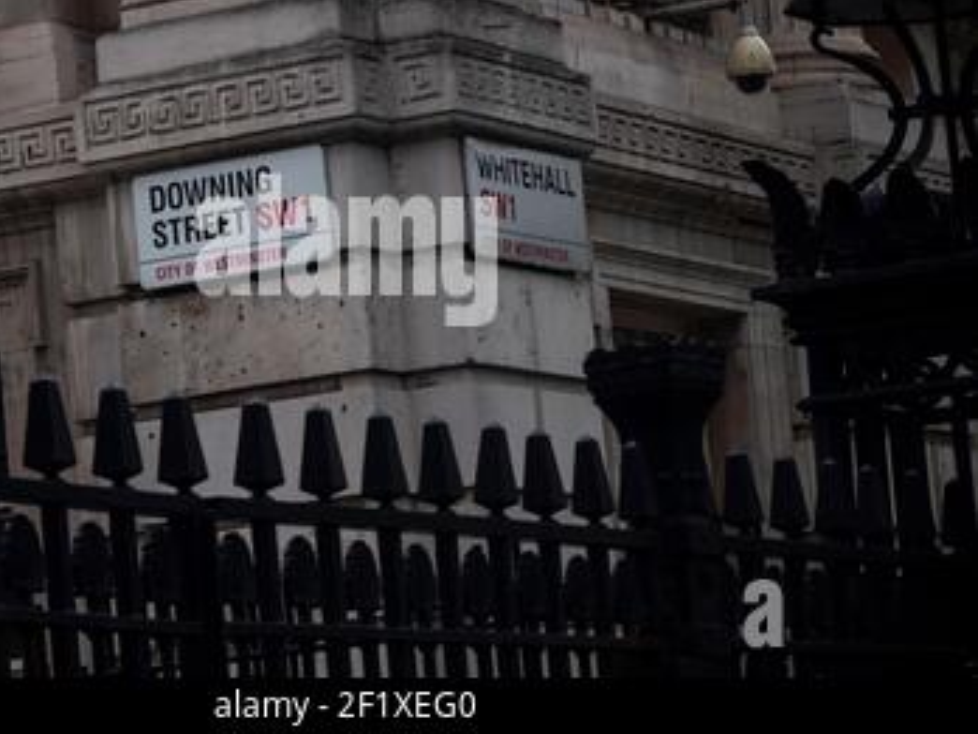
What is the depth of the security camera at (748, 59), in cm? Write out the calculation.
Opposite edges: (751, 25), (751, 94)
Actual span: about 26.8 cm
Span in the image = 94 - 25 = 69 px
Focal length: about 5090 px
Depth = focal length * actual span / span in the image = 5090 * 26.8 / 69 = 1977.0 cm
